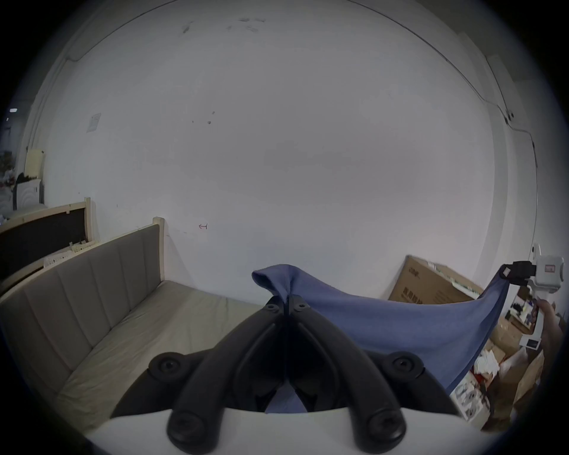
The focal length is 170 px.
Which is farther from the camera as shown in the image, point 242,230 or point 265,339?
point 242,230

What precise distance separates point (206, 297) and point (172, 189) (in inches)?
24.73

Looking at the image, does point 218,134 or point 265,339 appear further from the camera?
point 218,134

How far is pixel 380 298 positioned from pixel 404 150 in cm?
96.9

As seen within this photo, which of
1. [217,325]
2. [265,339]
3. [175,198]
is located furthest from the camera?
[175,198]

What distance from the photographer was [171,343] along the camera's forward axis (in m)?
0.471

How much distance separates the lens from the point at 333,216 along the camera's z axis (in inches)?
32.96

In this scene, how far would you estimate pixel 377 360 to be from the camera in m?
0.046

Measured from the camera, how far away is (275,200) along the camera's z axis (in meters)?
0.808

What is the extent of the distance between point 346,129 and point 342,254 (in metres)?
0.669

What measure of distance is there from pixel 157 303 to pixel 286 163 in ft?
3.180

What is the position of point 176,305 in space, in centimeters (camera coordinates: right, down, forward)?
(-55.4, 39.6, 68.9)

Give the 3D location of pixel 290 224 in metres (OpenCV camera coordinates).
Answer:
(0.029, -0.019, 0.835)

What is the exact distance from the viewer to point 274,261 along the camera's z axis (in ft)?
2.864

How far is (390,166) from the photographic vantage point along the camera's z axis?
78.9cm

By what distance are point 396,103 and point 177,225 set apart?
1.490 m

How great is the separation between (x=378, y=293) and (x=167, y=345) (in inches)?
47.30

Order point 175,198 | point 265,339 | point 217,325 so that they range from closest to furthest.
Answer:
1. point 265,339
2. point 217,325
3. point 175,198

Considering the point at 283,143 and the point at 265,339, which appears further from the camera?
the point at 283,143

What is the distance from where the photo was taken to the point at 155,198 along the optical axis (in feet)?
2.525

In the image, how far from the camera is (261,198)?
31.59 inches

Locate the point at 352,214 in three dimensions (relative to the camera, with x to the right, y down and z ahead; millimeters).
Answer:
(354, -73, 839)

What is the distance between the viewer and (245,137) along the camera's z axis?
2.414 ft
